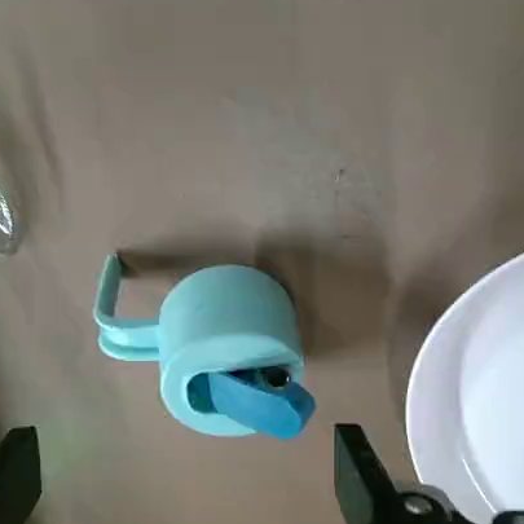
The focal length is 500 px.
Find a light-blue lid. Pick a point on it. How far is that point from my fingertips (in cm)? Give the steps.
Where the fingertips would meet: pixel (190, 429), depth ~ 15.6 cm
Light-blue lid: pixel (224, 351), depth ~ 19.3 cm
Forward = object depth - fingertip depth = 19.3 - 15.6 = 3.7 cm
Right of the fingertips ~ 1.1 cm
Down from the fingertips ~ -1.7 cm
Distance = sqrt(forward**2 + right**2 + down**2) = sqrt(3.7**2 + 1.1**2 + (-1.7)**2) = 4.2 cm
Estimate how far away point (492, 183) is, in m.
0.166
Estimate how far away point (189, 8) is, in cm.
21.4
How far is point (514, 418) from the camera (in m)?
0.184
